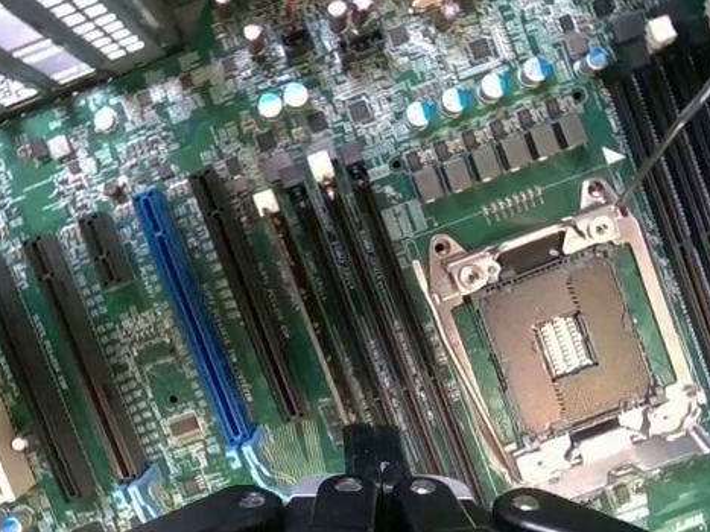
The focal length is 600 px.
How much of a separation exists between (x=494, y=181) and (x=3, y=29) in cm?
15.5

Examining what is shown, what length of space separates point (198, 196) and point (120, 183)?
0.031 m

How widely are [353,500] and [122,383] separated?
13.3cm

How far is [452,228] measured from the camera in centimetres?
21.0

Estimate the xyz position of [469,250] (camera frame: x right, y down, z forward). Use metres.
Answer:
(0.039, -0.006, 0.211)

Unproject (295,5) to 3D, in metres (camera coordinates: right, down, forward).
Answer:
(-0.020, -0.089, 0.205)

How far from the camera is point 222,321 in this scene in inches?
8.23

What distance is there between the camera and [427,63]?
0.681 ft

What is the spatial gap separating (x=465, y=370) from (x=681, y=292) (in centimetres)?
8.0

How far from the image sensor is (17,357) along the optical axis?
0.650 ft

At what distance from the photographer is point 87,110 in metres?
0.205

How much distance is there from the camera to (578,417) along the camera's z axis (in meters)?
0.211

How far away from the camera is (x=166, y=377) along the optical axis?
209 mm

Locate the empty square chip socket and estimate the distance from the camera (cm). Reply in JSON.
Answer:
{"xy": [569, 342], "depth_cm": 21.3}

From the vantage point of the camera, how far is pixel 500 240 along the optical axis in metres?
0.209
